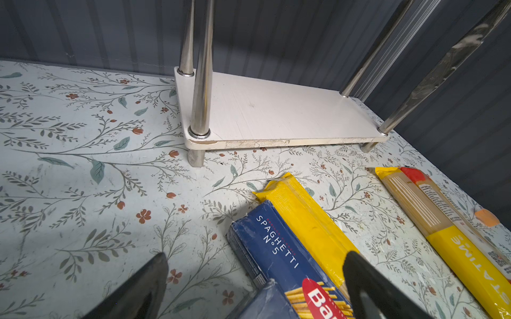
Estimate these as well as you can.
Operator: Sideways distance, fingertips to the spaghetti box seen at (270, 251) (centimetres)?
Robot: 1.8 right
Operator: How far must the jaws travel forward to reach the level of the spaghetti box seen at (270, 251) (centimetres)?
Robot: 7.6
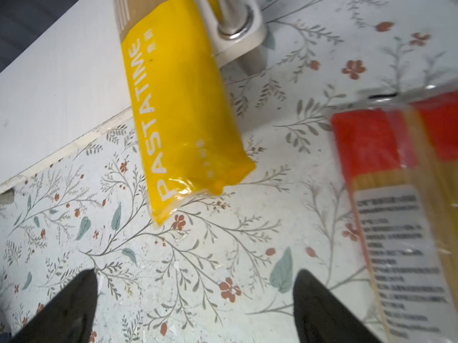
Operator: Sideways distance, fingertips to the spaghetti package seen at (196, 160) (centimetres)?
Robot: 0.3 right
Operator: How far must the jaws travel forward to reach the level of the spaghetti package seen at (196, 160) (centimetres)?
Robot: 7.1
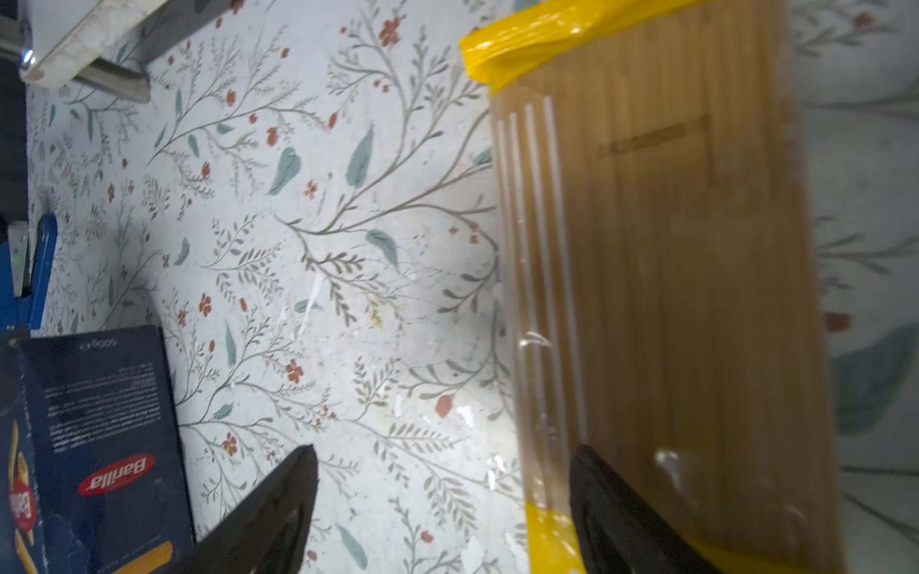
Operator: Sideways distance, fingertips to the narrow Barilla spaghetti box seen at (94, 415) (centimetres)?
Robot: 23.7 left
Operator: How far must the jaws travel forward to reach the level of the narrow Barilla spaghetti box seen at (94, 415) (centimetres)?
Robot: 9.8
